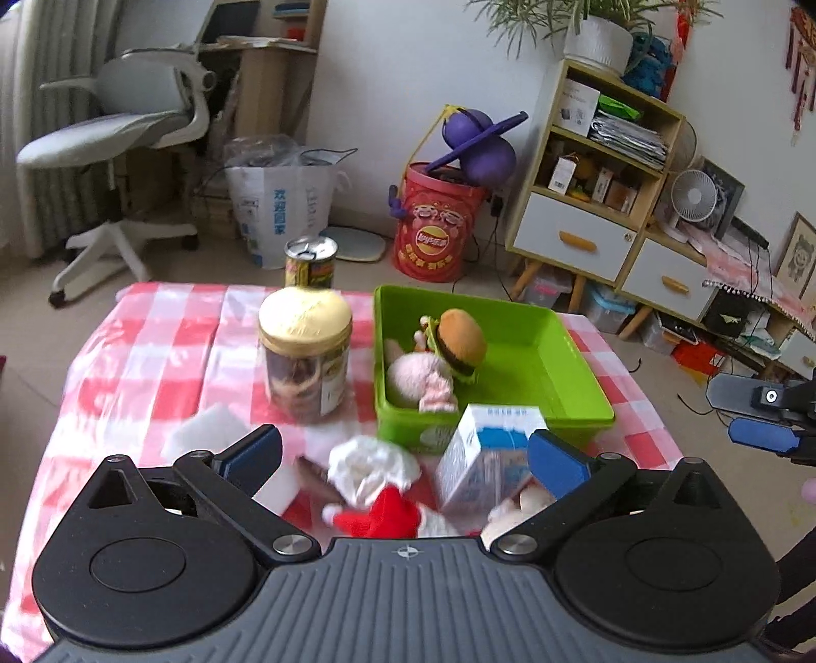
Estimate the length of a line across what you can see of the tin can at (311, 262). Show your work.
True size ≈ 4.9 cm
Edges: (285, 262), (334, 262)
Size in the image = 334 - 285 = 49 px
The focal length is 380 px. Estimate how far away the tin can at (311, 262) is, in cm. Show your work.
Distance from the camera = focal length · true size / size in the image = 380 · 4.9 / 49 = 38.0 cm
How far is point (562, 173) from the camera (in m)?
0.949
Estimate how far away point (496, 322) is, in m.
0.503
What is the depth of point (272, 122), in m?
1.177
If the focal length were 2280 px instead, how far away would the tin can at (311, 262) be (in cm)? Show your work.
Distance from the camera = focal length · true size / size in the image = 2280 · 4.9 / 49 = 228.0 cm
